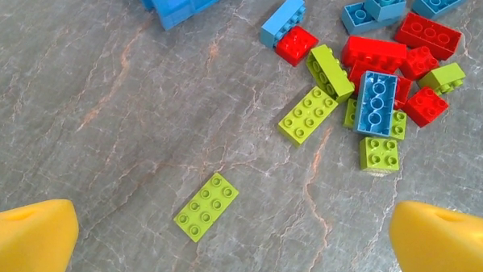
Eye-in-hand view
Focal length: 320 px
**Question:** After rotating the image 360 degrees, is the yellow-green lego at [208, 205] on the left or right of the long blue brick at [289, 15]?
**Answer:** left

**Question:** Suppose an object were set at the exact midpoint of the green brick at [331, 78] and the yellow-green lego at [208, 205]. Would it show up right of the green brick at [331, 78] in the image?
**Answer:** no

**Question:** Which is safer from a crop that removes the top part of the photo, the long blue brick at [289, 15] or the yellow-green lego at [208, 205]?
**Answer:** the yellow-green lego

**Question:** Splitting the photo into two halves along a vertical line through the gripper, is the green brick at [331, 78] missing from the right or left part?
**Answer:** left

